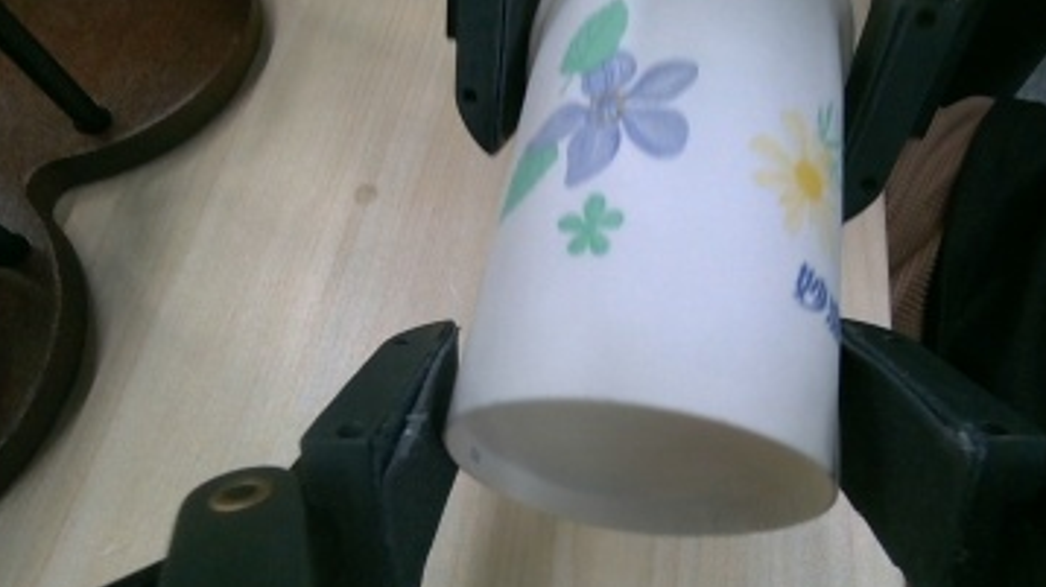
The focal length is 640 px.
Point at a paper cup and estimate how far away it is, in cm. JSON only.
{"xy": [644, 416], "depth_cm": 7.1}
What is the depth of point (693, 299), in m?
0.07
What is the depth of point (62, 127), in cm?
15.5
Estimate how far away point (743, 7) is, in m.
0.09
